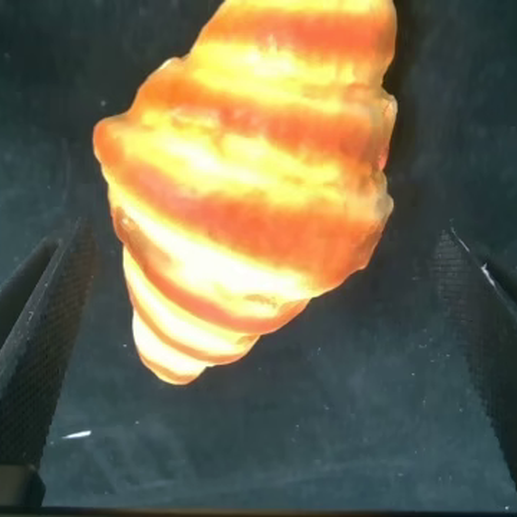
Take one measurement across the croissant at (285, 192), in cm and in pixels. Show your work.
Real size ≈ 7.2 cm
Endpoints: (108, 192), (387, 192)
Size in the image = 387 − 108 = 279 px
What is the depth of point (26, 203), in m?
0.166
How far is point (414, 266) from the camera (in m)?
0.161
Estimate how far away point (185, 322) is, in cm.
13.5
